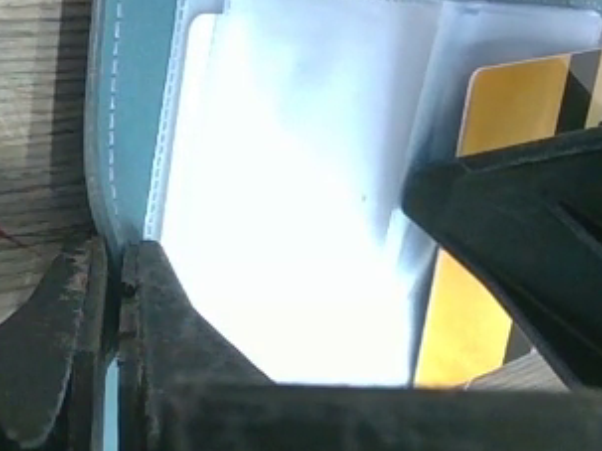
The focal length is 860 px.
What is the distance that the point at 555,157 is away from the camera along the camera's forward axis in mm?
171

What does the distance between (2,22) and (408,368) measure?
132mm

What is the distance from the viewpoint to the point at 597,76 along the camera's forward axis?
22.5 cm

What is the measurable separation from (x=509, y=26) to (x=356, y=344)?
78 millimetres

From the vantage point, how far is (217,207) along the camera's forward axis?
0.524 ft

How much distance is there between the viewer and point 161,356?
90 mm

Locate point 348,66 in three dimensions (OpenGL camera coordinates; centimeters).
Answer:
(0.8, 3.1, -16.9)

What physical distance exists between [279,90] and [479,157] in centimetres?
4.7

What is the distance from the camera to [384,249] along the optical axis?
0.644 feet

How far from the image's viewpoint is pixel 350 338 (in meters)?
0.199

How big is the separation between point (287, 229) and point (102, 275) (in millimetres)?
60

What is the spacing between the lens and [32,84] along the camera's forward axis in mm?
133

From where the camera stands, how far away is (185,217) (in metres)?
0.156

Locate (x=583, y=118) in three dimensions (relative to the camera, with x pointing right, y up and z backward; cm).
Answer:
(6.6, 2.7, -22.4)

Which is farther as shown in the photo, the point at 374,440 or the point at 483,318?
the point at 483,318

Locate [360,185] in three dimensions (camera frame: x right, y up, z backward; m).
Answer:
(0.011, 0.008, -0.184)

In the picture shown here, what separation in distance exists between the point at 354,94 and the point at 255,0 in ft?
0.107

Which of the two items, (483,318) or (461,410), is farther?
(483,318)

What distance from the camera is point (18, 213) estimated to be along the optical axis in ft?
0.457
